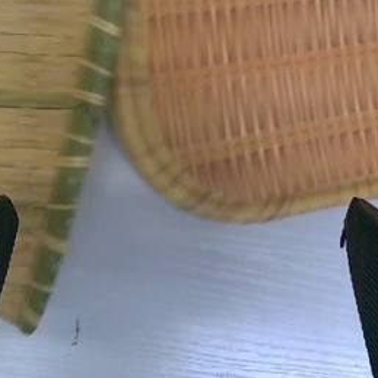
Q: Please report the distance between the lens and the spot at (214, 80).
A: around 23.7 cm
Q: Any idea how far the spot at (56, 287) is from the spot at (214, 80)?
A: around 11.2 cm
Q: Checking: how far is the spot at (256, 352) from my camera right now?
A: around 28.5 cm
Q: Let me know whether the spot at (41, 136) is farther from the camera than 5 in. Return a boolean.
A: true
